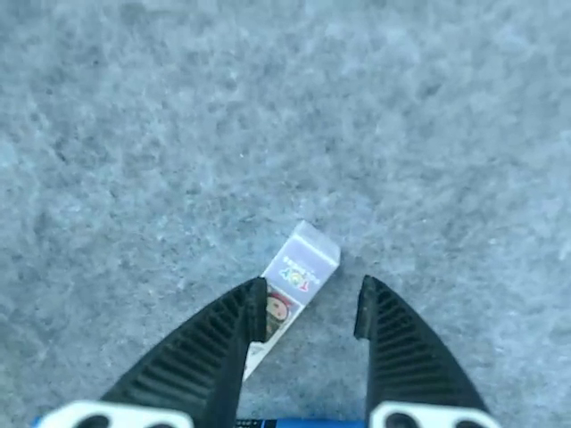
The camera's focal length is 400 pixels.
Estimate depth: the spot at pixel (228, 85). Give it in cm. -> The camera is 11.4 cm from the spot at pixel (228, 85).
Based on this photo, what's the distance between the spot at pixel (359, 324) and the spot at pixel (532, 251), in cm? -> Close to 5.6 cm.
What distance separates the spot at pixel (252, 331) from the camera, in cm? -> The camera is 11.4 cm from the spot at pixel (252, 331).
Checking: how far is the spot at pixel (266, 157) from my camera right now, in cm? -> It's roughly 12.0 cm from the lens.
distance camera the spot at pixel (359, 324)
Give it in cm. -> The spot at pixel (359, 324) sits about 11.5 cm away.
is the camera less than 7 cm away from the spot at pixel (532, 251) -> No
